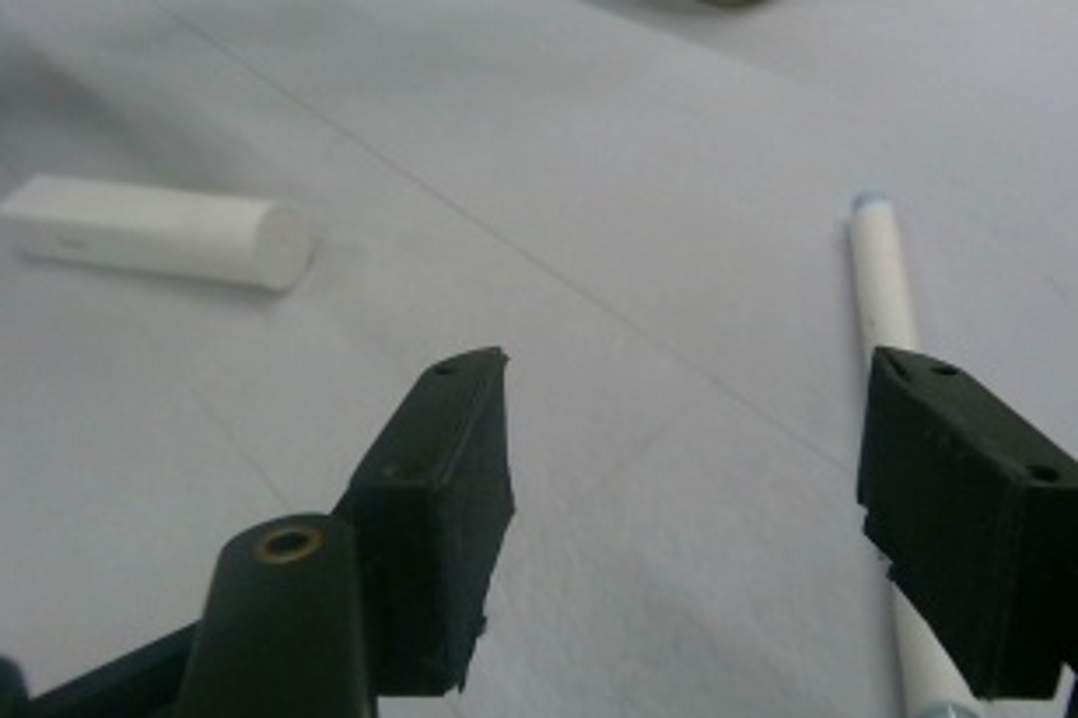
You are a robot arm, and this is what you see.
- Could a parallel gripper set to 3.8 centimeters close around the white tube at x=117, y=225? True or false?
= true
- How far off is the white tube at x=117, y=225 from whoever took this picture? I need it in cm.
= 20.9
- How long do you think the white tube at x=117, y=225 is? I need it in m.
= 0.091
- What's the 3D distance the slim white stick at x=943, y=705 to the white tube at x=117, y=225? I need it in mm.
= 231
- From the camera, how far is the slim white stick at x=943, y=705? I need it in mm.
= 126
